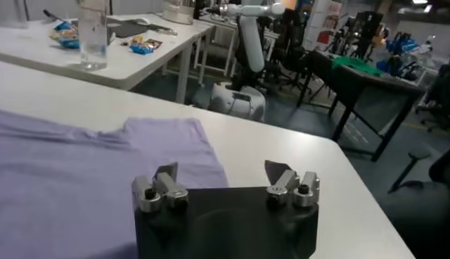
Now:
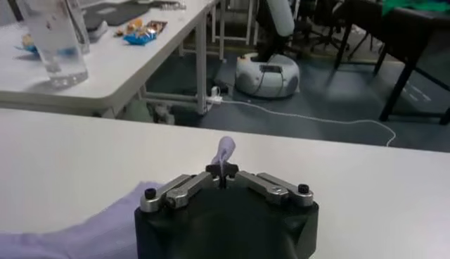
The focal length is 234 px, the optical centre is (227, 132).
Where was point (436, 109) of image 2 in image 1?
[369, 148]
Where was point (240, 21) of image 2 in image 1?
[221, 55]
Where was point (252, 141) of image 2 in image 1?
[212, 114]
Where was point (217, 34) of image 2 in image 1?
[199, 62]
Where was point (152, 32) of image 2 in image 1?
[151, 46]
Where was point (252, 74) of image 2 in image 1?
[224, 98]
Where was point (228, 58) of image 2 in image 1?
[206, 83]
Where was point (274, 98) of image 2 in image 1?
hidden
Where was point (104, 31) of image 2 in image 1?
[112, 39]
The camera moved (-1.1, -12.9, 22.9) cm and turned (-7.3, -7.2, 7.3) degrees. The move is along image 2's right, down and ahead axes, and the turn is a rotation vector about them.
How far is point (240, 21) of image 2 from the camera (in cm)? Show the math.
Same point in image 1: (221, 55)
Lens distortion: small
Corrected for the turn = (221, 55) rotated by (7.3, 7.2, -7.3) degrees = (239, 20)
Parallax in x = 239 − 240 = -1 px, too small to triangulate
Depth by eye ≈ 428.9 cm
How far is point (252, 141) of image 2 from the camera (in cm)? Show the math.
Same point in image 1: (212, 114)
Lens distortion: small
Corrected for the turn = (212, 114) rotated by (7.3, 7.2, -7.3) degrees = (237, 84)
Parallax in y = 84 − 141 = -57 px
Pixels from centre = 84 − 132 = -48 px
Depth = (focal length × move down − pixels from centre × move ahead) ÷ parallax = (234 × (-12.9) − (-48) × 22.9) ÷ (-57) = (-3018.6 − (-1099.2)) ÷ (-57) = -1919.4 ÷ (-57) = 33.7 cm
